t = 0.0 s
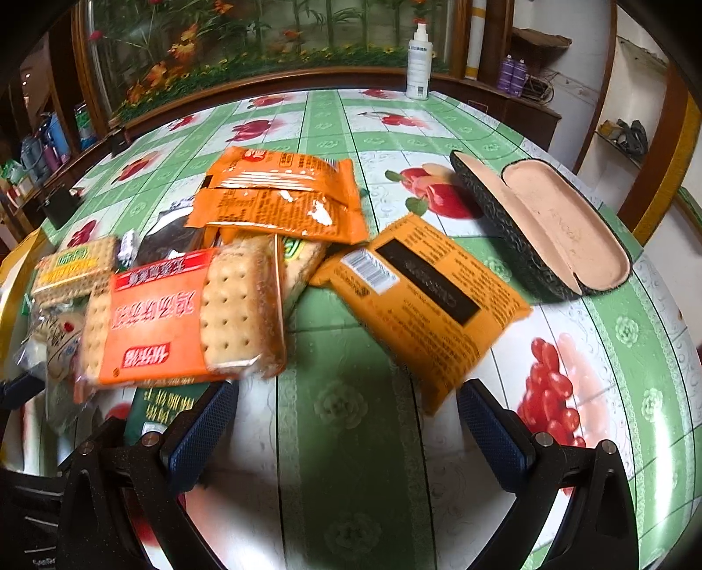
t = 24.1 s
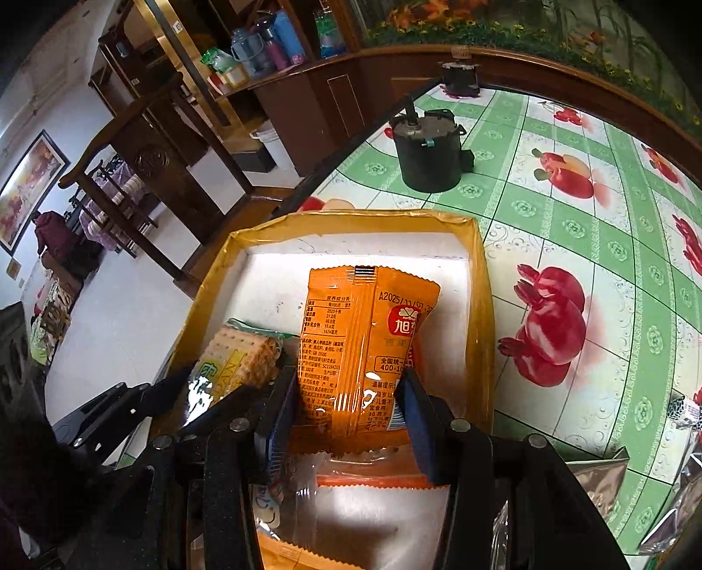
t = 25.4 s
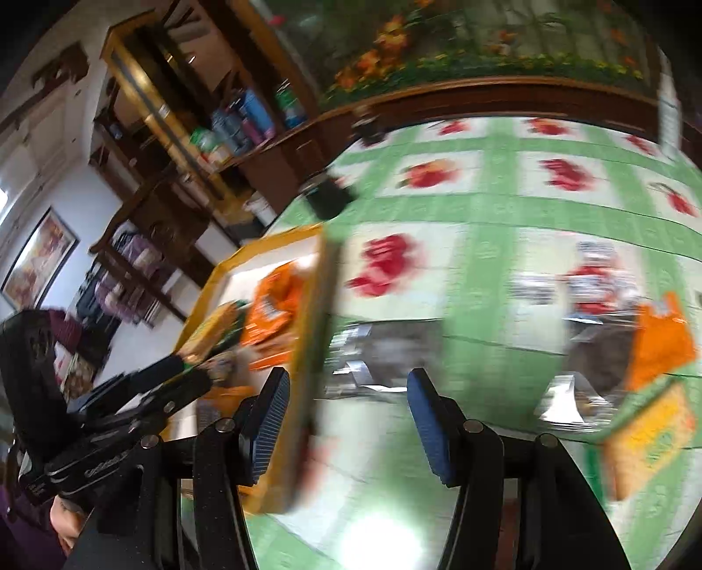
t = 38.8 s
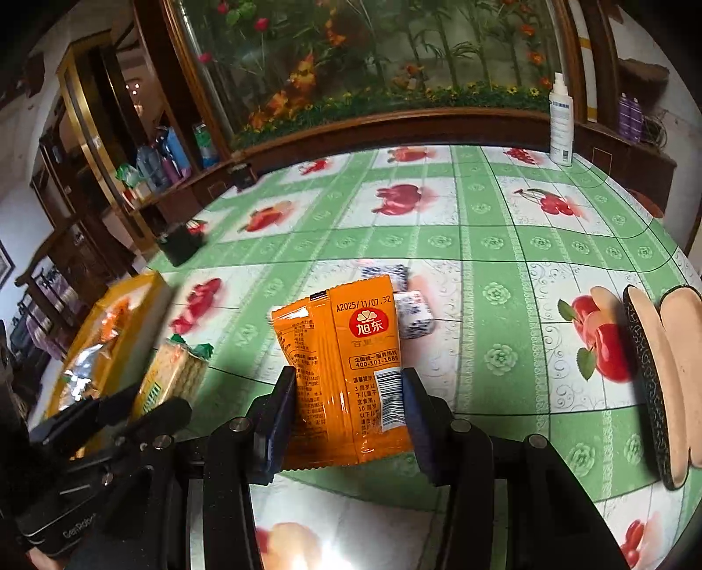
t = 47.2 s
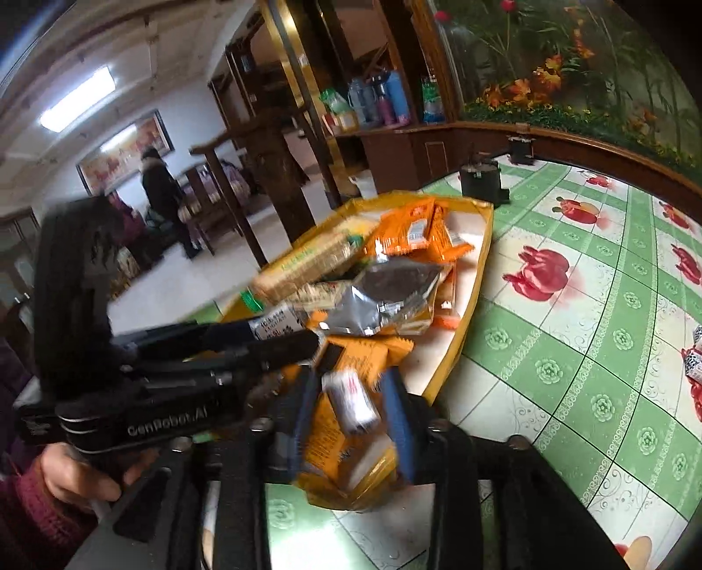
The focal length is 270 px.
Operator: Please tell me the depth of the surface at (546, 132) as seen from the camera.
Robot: Approx. 724 mm
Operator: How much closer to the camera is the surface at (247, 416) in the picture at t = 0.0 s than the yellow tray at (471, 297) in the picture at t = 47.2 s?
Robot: 47 mm
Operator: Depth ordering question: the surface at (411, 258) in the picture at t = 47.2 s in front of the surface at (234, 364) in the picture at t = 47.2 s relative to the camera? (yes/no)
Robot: No
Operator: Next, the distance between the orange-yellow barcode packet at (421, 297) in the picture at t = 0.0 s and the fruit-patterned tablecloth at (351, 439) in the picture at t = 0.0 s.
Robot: Approx. 69 mm
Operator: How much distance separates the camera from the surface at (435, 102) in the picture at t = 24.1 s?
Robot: Approx. 310 mm
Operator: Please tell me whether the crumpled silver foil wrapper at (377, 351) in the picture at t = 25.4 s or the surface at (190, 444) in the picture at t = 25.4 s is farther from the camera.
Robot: The crumpled silver foil wrapper at (377, 351) in the picture at t = 25.4 s
